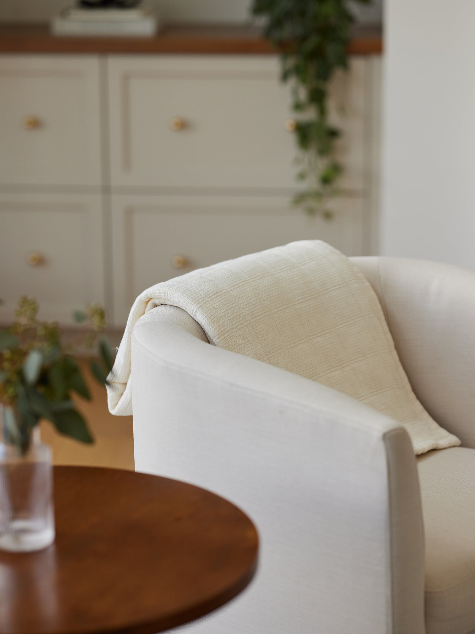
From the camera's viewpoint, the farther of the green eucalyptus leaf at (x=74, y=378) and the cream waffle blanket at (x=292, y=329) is the cream waffle blanket.
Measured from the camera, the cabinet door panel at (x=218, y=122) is 13 ft away.
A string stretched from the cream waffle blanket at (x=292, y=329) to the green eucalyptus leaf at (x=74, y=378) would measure 2 ft.
